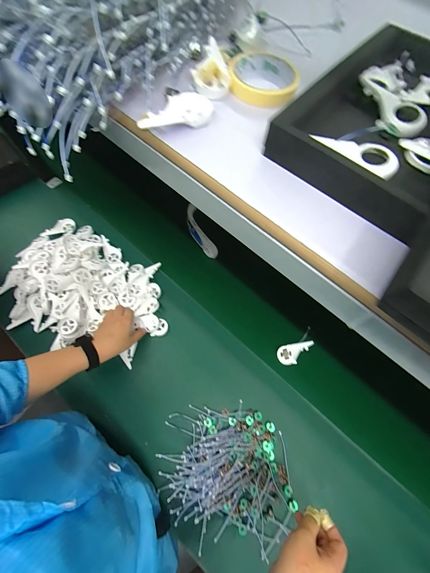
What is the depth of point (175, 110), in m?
0.260
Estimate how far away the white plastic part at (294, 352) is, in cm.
61.4
